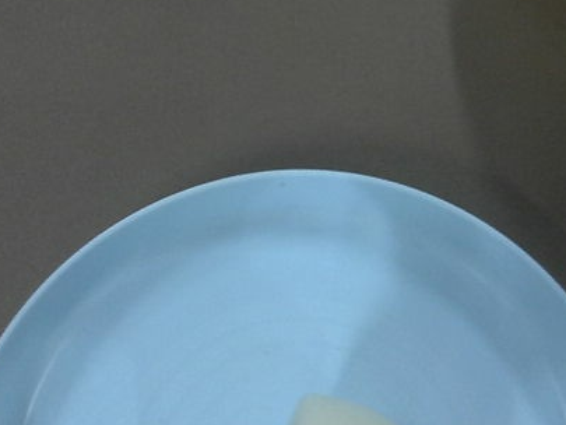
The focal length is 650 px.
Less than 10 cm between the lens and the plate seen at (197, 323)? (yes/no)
no
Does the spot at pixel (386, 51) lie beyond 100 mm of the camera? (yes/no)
yes
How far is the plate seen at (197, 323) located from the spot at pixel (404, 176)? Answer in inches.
approximately 3.0 in
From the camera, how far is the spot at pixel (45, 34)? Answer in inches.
approximately 7.8 in
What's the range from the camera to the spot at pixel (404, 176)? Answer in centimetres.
approximately 19.7 cm
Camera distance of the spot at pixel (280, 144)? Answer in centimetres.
approximately 19.7 cm
